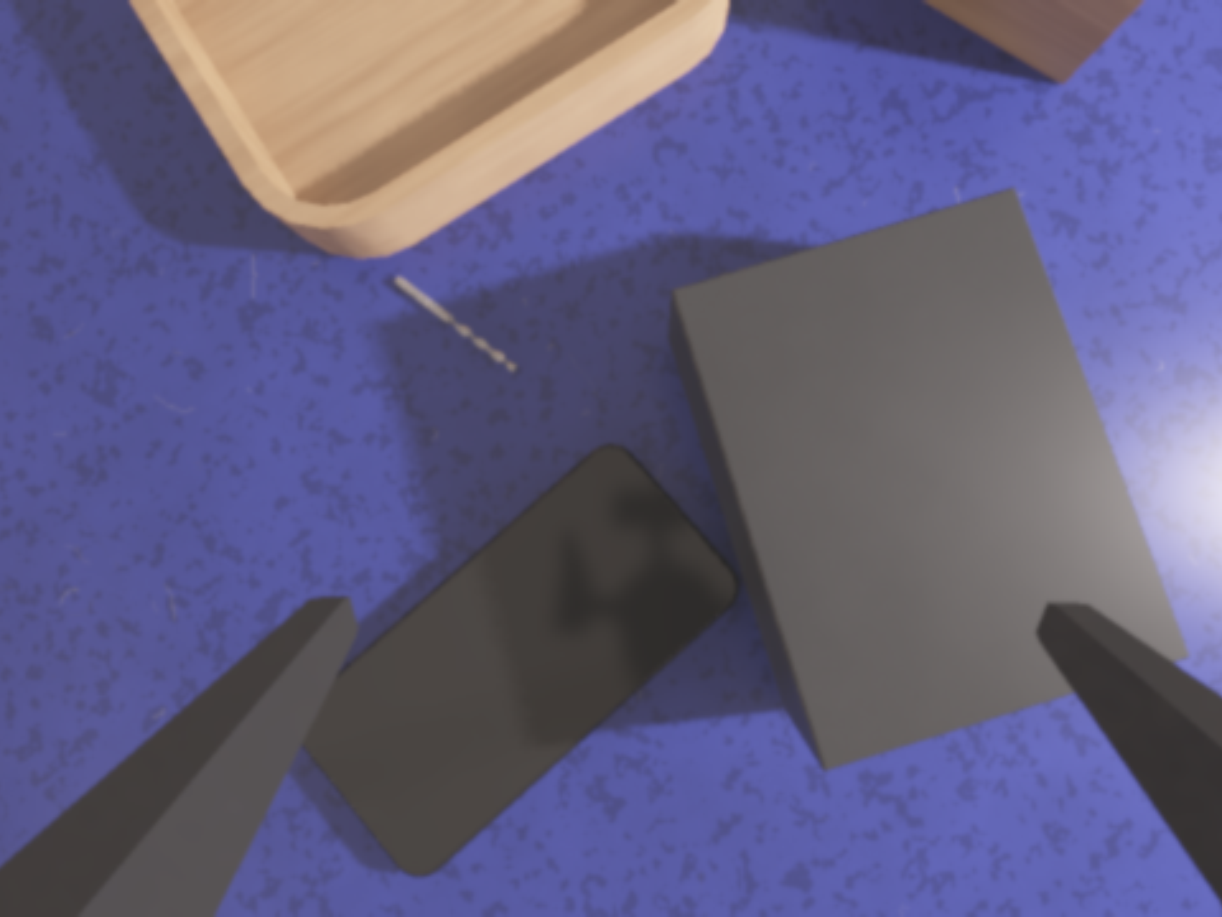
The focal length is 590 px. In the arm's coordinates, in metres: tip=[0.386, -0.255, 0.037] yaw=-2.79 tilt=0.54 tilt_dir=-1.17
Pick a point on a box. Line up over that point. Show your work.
Box: pixel (910, 475)
Going straight down, the gripper lands at: (675, 554)
Offset right in the picture: about 0.063 m
Offset up in the picture: about 0.026 m
Picture right, in the arm's axes = (cos(yaw), sin(yaw)) = (cos(-2.79), sin(-2.79)) = (-0.939, -0.344)
Picture up, in the arm's axes = (-sin(yaw), cos(yaw)) = (0.344, -0.939)
Move = offset right * picture right + offset up * picture up = 0.063 * (-0.939, -0.344) + 0.026 * (0.344, -0.939) = (-0.050, -0.046) m
Target = tip + move = (0.386, -0.255) + (-0.050, -0.046) = (0.336, -0.301) m
Length of the move = sqrt((-0.050)^2 + (-0.046)^2) = 0.068 m
Already lined up (within 0.02 m)? 0.068 >= 0.02, so no
